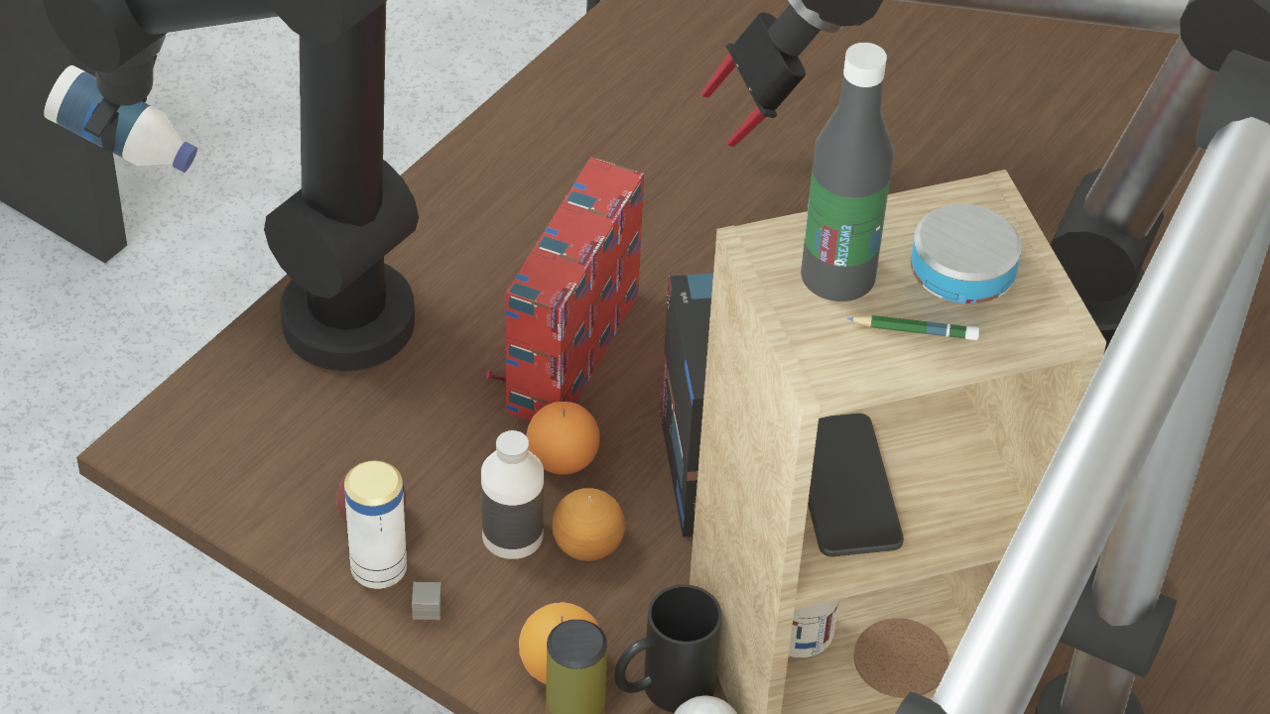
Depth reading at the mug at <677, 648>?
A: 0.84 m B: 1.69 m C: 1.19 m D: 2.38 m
D: 2.38 m
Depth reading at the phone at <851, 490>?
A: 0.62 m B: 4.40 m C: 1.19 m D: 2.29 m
D: 2.29 m
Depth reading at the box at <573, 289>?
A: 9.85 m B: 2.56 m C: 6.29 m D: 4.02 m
B: 2.56 m
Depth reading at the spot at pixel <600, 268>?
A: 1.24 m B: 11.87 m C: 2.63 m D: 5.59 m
C: 2.63 m
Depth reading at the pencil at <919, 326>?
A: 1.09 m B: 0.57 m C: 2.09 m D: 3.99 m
C: 2.09 m
